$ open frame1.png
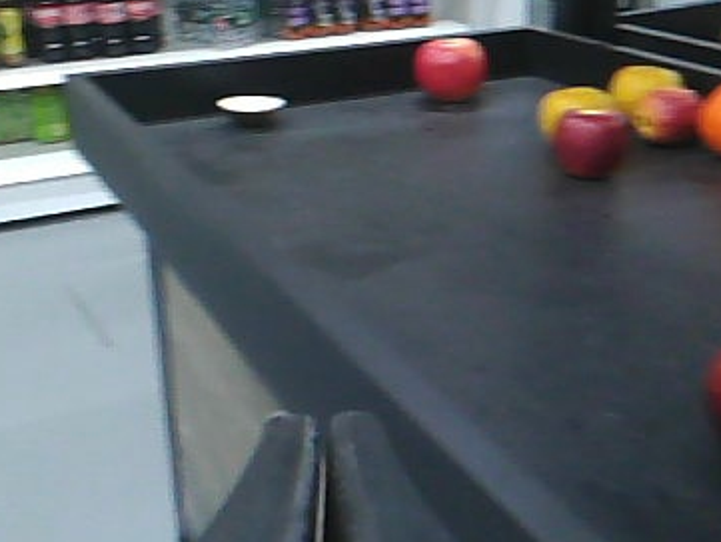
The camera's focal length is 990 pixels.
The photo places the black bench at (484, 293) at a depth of 0.83 m.
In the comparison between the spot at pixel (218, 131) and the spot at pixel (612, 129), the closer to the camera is the spot at pixel (612, 129).
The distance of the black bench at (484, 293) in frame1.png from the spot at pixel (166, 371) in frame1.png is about 0.70 m.
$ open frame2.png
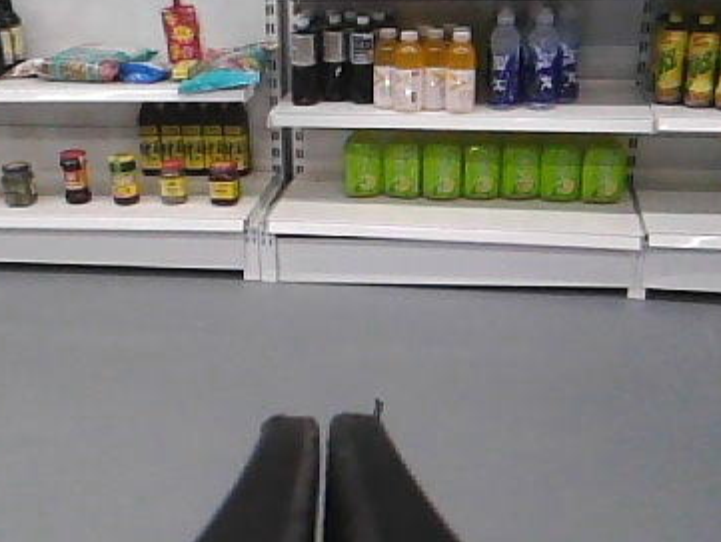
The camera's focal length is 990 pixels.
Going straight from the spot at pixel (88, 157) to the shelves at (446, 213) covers 1.05 m.
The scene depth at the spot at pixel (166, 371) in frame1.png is 1.40 m.
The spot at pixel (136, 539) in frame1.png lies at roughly 1.61 m from the camera.
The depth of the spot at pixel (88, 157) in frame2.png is 2.79 m.
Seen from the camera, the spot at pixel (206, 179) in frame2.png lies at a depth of 2.69 m.
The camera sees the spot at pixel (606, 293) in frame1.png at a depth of 0.83 m.
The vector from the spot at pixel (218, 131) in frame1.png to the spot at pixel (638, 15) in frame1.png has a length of 0.76 m.
